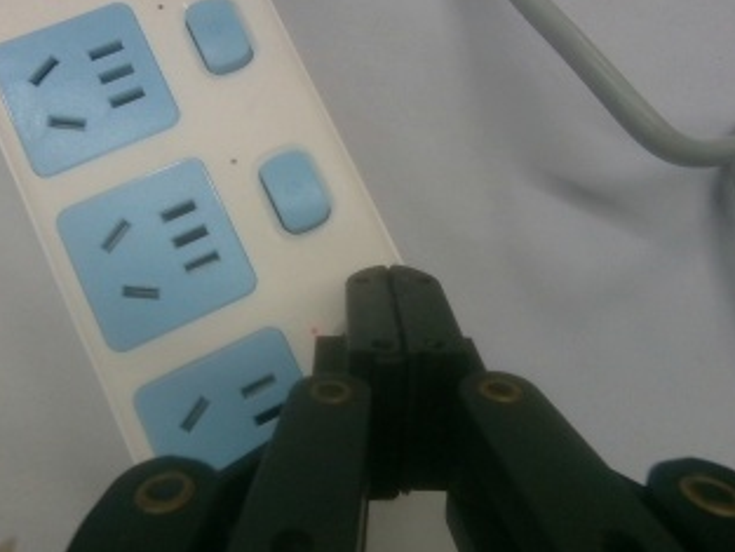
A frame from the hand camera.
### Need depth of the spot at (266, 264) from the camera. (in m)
roughly 0.111 meters

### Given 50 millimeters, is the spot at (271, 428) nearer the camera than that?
no

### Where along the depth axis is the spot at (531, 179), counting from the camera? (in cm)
roughly 15.5 centimeters

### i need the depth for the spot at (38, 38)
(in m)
roughly 0.112 meters

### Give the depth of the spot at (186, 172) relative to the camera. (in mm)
roughly 112 millimeters

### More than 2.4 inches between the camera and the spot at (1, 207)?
yes

